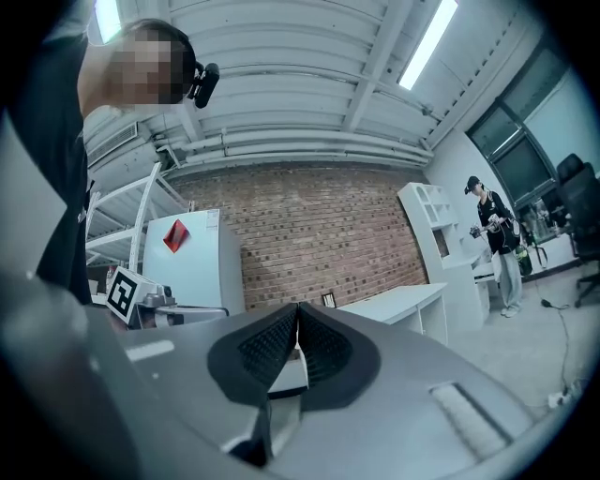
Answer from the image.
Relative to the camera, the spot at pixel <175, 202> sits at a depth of 3.5 ft.
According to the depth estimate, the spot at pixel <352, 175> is 6.1 ft from the camera.
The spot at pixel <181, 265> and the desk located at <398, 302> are 4.7 ft apart.
